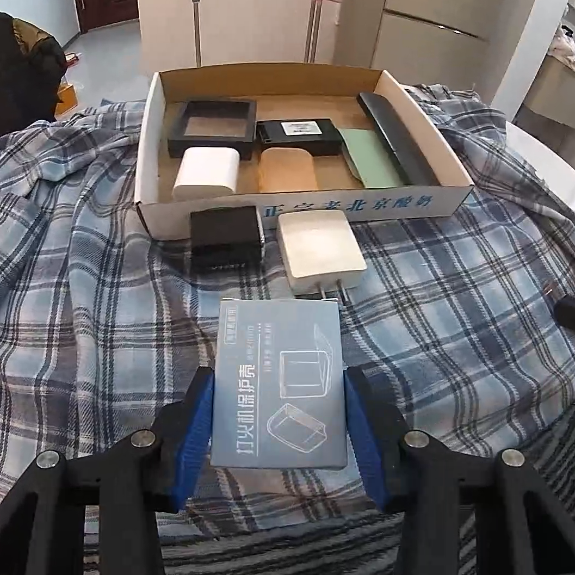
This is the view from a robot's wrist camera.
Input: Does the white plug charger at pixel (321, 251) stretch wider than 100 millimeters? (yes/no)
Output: No.
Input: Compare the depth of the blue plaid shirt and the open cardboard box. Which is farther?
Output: The open cardboard box.
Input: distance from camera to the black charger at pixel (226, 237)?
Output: 182 millimeters.
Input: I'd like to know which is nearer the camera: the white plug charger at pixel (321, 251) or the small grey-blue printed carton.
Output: The small grey-blue printed carton.
